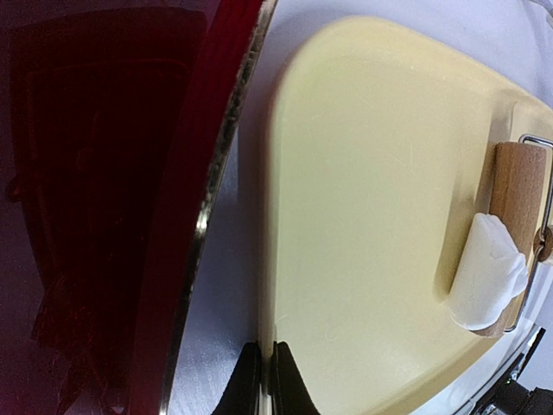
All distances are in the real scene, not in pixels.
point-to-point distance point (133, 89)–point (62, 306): 0.061m.
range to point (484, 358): 0.249m.
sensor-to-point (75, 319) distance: 0.067m.
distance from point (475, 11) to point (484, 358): 0.350m.
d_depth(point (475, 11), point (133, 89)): 0.042m.
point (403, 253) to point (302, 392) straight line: 0.074m.
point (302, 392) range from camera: 0.063m.
